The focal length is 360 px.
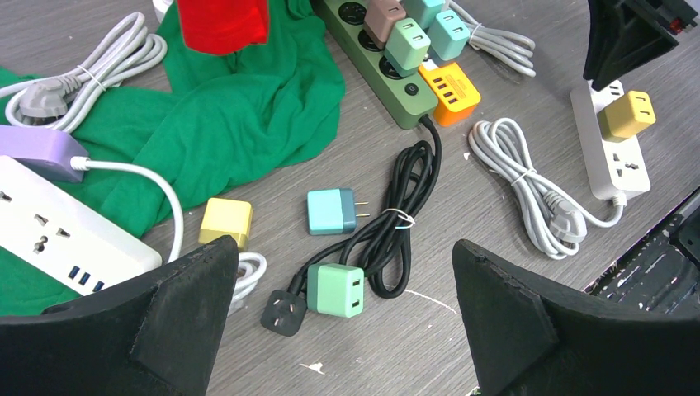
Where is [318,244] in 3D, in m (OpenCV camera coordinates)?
(-0.031, 0.044, 0.356)

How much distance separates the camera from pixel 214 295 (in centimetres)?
12.2

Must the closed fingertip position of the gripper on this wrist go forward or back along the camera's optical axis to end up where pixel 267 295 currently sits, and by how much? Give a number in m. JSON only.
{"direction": "forward", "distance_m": 0.183}

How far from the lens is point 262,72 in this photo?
0.38 meters

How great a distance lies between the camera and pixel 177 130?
1.099 ft

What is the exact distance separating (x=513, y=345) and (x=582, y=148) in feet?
1.45

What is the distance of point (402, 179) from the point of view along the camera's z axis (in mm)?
373

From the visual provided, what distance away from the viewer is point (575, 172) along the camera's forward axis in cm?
42.9

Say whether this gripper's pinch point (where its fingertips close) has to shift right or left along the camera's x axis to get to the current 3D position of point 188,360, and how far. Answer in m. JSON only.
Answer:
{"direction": "left", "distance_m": 0.045}

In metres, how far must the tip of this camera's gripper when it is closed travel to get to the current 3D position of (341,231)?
0.20

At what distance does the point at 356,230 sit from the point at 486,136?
184mm

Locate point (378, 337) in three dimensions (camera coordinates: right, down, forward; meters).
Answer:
(0.027, 0.128, 0.333)

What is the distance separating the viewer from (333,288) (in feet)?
0.98

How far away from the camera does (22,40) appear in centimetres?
38.9

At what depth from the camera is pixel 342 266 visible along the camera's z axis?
314 millimetres

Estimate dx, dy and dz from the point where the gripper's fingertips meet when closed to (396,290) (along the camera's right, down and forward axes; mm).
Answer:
(47, 67, 186)

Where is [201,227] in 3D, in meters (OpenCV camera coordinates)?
(-0.134, 0.024, 0.321)

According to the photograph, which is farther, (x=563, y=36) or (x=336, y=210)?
(x=563, y=36)

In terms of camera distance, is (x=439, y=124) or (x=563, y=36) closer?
(x=439, y=124)

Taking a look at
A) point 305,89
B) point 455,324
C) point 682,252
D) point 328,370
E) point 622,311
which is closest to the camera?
point 622,311

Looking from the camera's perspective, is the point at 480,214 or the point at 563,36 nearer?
the point at 480,214

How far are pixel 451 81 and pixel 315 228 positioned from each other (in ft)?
0.77

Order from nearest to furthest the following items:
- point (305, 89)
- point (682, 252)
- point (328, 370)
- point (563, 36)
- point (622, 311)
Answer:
1. point (622, 311)
2. point (328, 370)
3. point (305, 89)
4. point (682, 252)
5. point (563, 36)

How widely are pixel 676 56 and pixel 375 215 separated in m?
0.54

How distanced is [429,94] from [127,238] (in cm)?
33.3

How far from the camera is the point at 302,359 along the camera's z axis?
1.042 feet

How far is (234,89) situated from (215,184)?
10.0 cm
